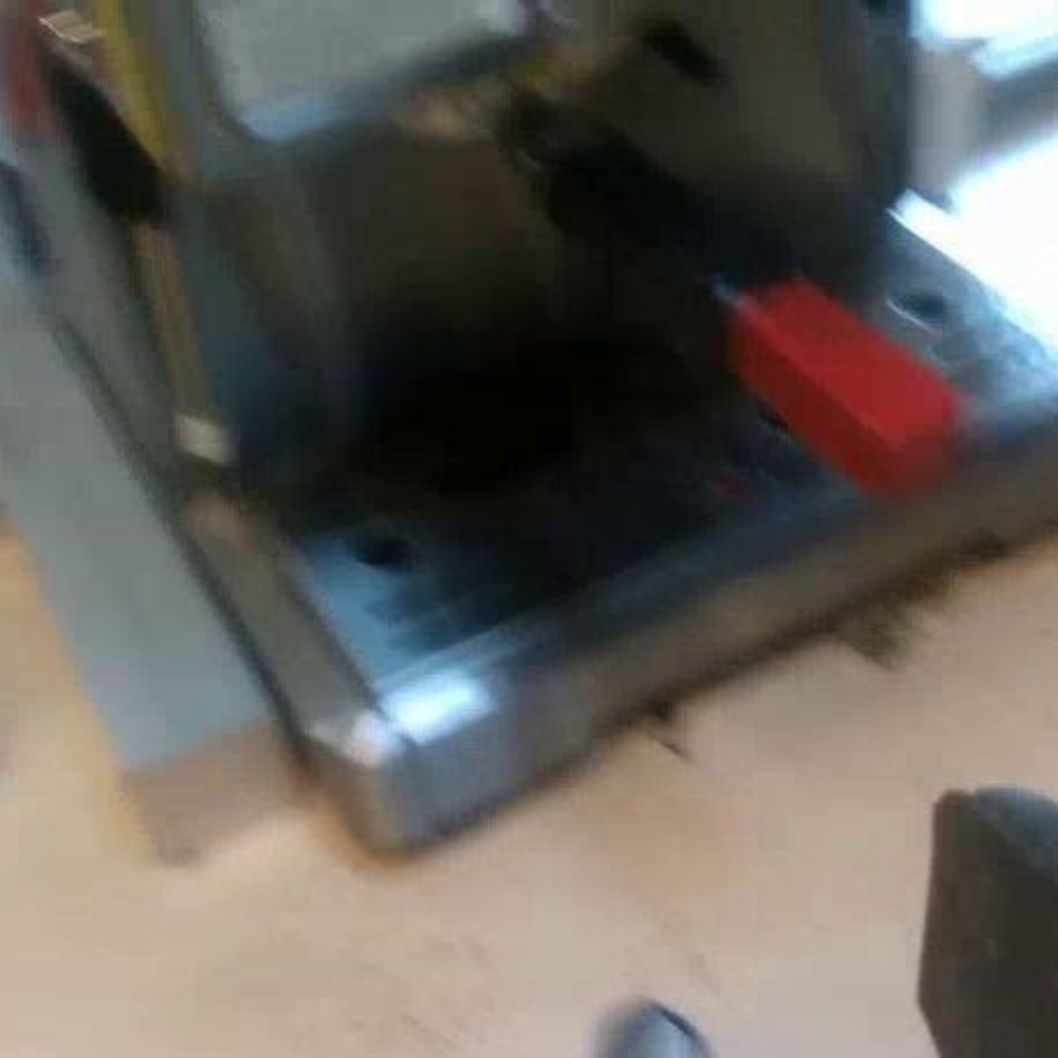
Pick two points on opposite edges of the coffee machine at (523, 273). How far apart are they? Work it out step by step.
Actual size ≈ 30.8 cm
Endpoints: (136, 472), (911, 76)
Size in pixels = √((911 − 136)² + (472 − 76)²) = 870 px
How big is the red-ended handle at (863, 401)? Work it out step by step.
Actual size ≈ 5.5 cm
Endpoints: (735, 301), (948, 467)
Size in pixels = √((948 − 735)² + (467 − 301)²) = 270 px
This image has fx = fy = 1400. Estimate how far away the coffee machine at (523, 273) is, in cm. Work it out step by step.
Distance from the camera = focal length × actual size / size in pixels = 1400 × 30.8 / 870 = 49.6 cm
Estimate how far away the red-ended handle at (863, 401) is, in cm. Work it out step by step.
Distance from the camera = focal length × actual size / size in pixels = 1400 × 5.5 / 270 = 28.5 cm
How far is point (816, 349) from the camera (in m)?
0.284
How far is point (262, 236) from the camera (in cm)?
43.5
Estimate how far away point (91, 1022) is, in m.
0.418
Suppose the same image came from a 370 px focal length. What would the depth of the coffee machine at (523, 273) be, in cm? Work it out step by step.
Distance from the camera = focal length × actual size / size in pixels = 370 × 30.8 / 870 = 13.1 cm
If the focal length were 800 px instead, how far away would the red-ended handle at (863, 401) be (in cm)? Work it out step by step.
Distance from the camera = focal length × actual size / size in pixels = 800 × 5.5 / 270 = 16.3 cm
